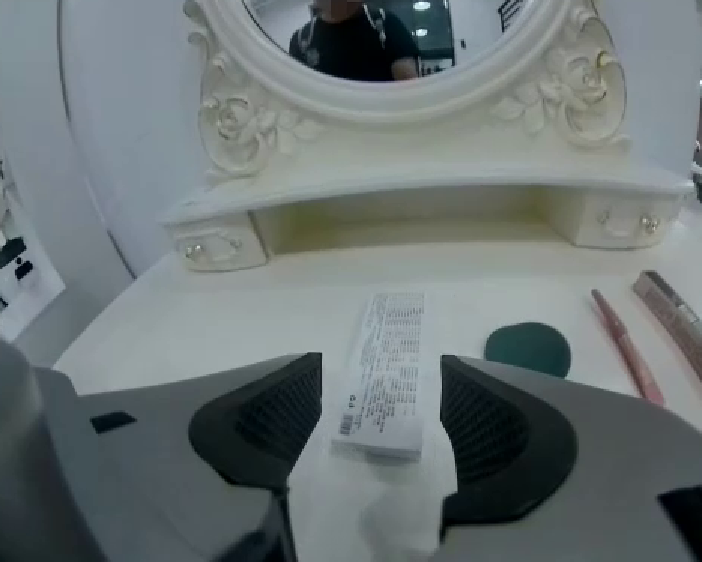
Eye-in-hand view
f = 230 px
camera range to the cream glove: not in view
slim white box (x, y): column 388, row 374
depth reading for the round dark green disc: 120 mm
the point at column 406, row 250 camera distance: 262 mm
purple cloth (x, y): purple cloth not visible
